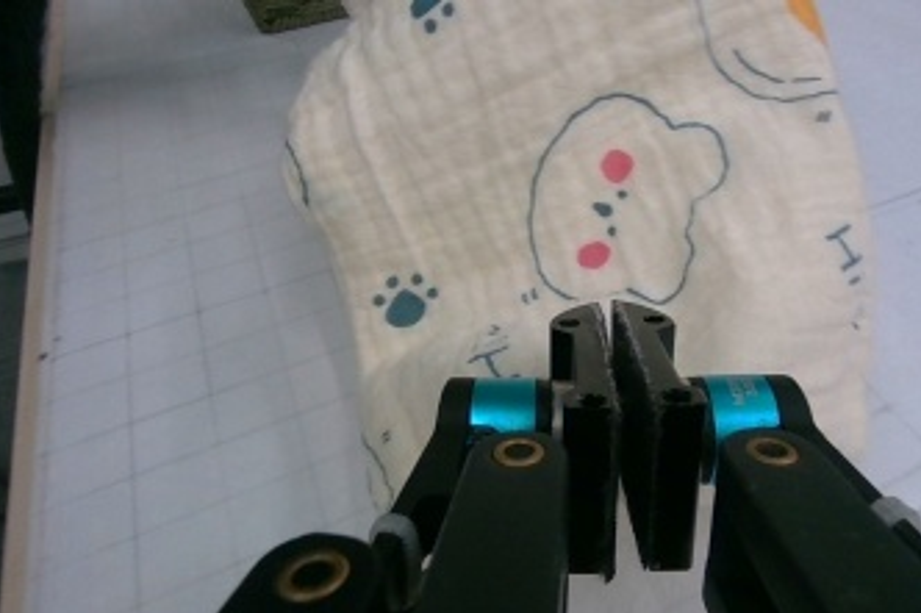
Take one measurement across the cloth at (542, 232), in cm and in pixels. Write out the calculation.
Actual size ≈ 15.5 cm
Edge pixels: (335, 256), (861, 196)
Size in pixels = √((861 − 335)² + (256 − 196)²) = 529 px
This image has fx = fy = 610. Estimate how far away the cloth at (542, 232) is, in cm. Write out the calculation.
Depth = focal length × actual size ÷ size in pixels = 610 × 15.5 ÷ 529 = 17.9 cm
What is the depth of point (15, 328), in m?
0.305
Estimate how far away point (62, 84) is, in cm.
32.0
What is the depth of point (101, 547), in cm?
16.2
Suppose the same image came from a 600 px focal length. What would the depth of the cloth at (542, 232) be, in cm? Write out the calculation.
Depth = focal length × actual size ÷ size in pixels = 600 × 15.5 ÷ 529 = 17.6 cm
